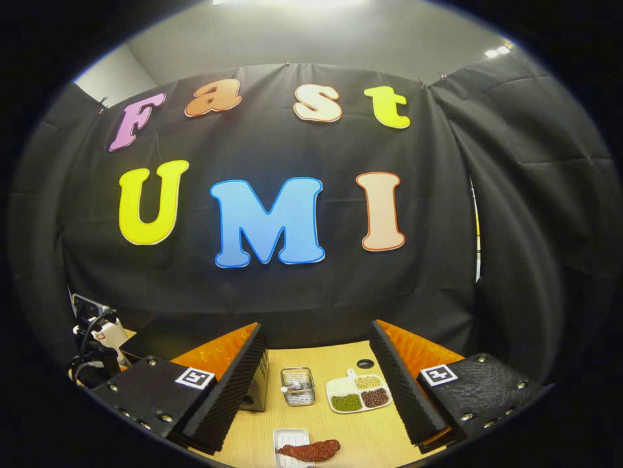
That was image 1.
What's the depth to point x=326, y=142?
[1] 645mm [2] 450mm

[1] 645mm

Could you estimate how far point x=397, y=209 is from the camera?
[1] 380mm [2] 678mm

[2] 678mm

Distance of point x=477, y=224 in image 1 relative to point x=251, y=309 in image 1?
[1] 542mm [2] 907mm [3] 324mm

[2] 907mm

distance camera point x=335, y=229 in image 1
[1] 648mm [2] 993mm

[1] 648mm

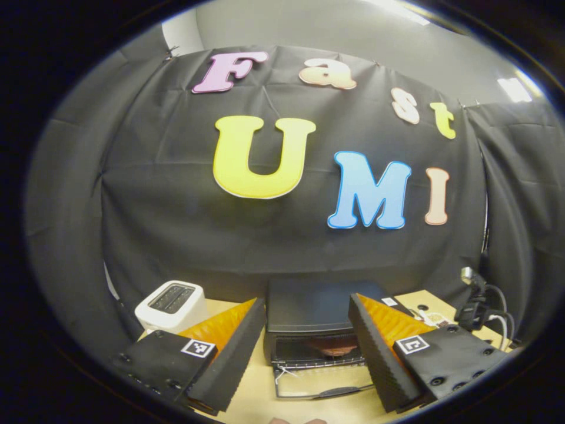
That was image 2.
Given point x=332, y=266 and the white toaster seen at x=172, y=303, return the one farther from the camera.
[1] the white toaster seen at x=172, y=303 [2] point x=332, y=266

[2] point x=332, y=266

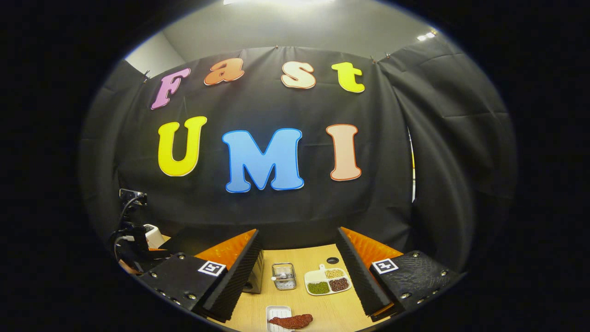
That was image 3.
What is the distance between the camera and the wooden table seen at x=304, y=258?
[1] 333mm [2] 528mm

[2] 528mm

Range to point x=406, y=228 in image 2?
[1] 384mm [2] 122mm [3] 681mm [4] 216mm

[3] 681mm

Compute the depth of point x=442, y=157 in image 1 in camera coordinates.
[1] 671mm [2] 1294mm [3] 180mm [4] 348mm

[1] 671mm

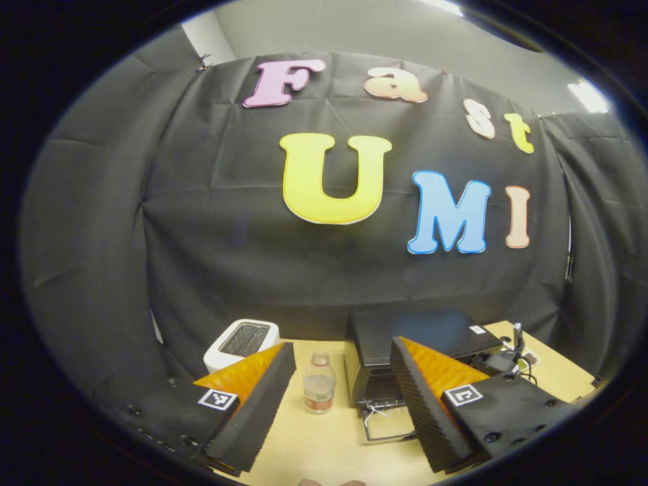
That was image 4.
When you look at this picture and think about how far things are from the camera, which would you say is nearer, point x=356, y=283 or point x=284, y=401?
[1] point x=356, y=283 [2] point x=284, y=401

[2] point x=284, y=401

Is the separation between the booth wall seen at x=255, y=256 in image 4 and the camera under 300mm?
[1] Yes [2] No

[2] No

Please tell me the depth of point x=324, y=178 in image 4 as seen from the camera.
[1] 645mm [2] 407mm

[1] 645mm

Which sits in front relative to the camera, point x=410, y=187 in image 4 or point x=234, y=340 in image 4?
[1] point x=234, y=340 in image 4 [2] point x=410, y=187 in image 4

[1] point x=234, y=340 in image 4

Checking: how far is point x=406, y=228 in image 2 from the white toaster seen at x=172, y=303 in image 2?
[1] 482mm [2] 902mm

[2] 902mm

